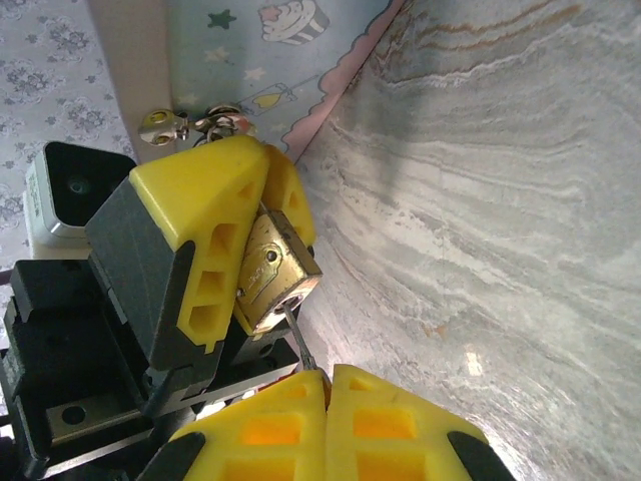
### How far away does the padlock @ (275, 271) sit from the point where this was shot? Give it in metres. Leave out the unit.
0.113

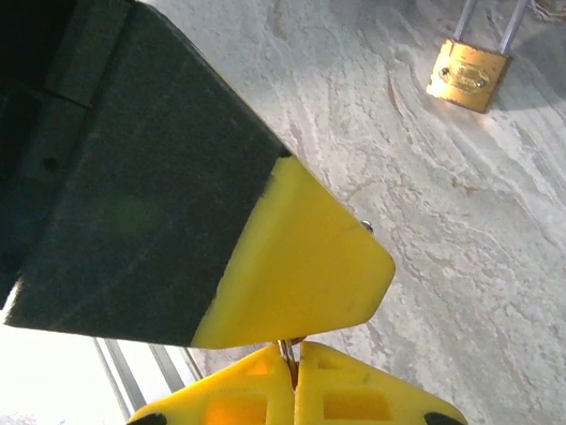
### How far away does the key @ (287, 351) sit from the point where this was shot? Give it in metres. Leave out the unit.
0.086

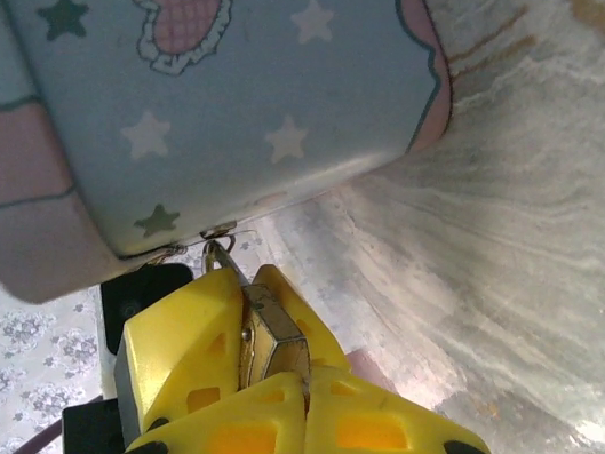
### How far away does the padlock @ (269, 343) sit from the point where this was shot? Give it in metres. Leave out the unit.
0.101

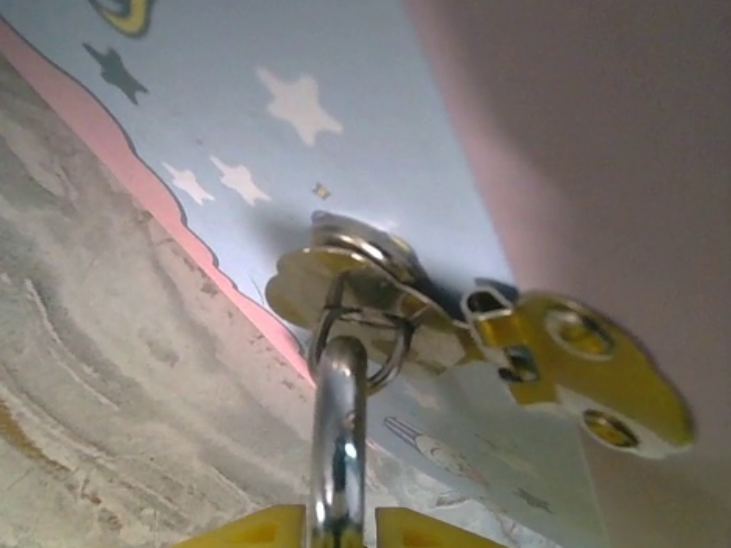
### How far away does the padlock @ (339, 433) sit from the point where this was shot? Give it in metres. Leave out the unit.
0.059

